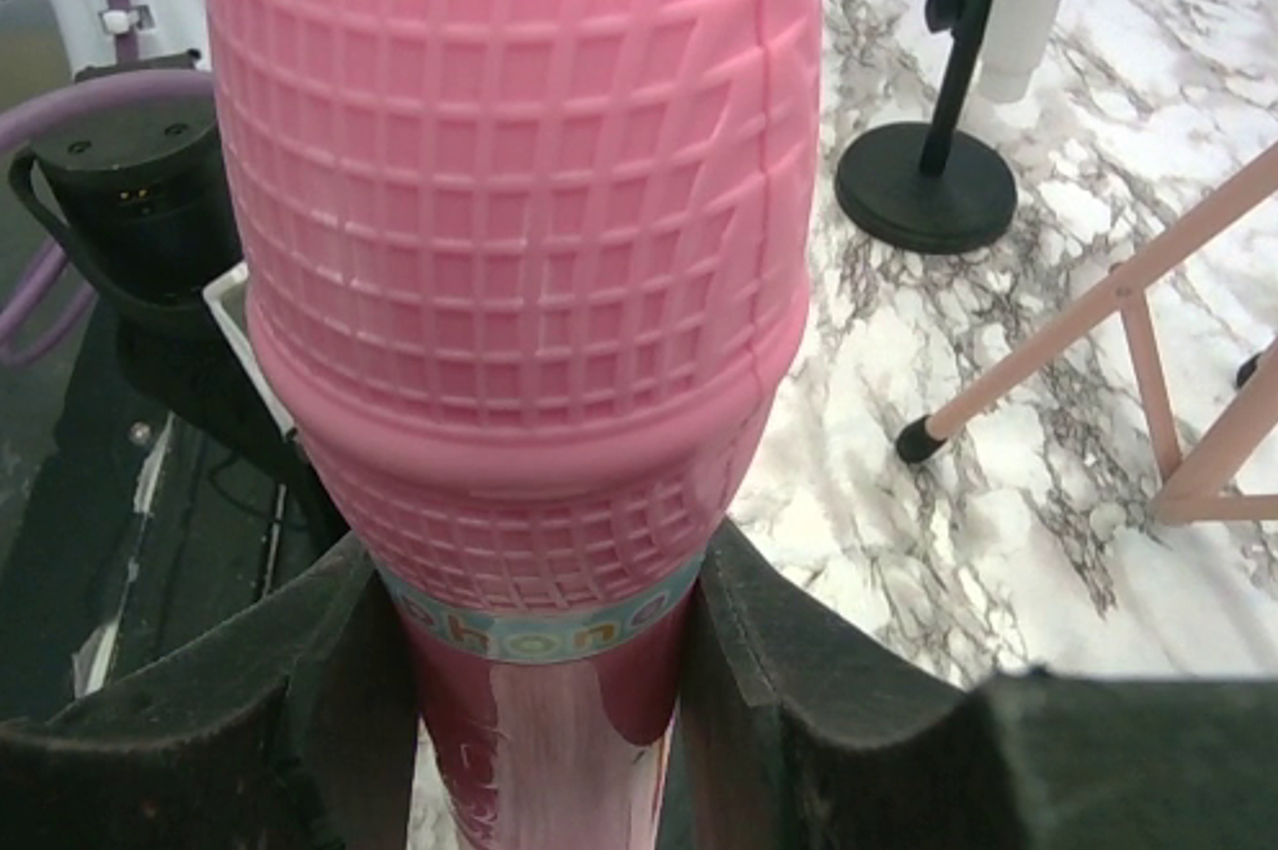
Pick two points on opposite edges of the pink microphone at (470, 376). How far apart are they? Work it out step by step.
Actual size: about 4.0 cm
Edge pixels: (269, 376), (779, 376)
Size in the image = 779 - 269 = 510 px
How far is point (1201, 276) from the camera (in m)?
0.62
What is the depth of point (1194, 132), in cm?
70.4
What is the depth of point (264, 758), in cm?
7.1
